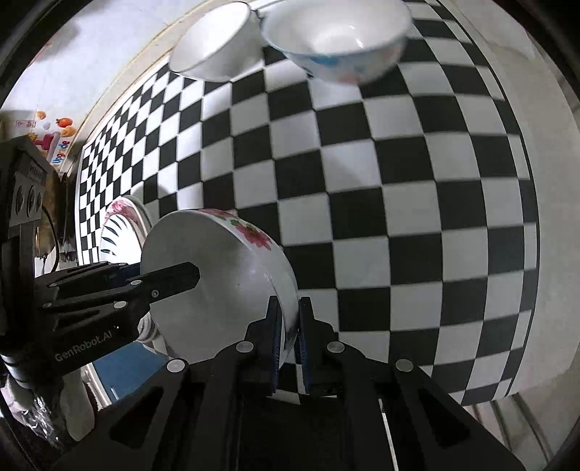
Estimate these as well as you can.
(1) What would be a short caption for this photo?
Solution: Robot gripper holding a rose-patterned dish
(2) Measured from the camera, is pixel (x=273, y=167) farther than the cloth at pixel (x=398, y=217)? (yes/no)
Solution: Yes
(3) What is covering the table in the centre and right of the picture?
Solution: A black-and-white checkered cloth
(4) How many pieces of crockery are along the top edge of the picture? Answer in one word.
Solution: Two
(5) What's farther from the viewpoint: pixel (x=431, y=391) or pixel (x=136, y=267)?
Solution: Pixel (x=136, y=267)
